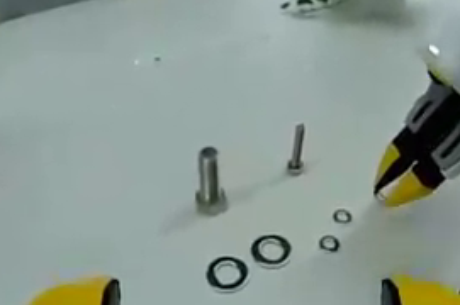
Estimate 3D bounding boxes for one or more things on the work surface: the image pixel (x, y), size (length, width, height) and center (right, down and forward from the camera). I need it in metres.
- small metal bolt: [211, 199]; [0.025, 0.015, 0.067]; [-0.018, 0.031, 0.337] m

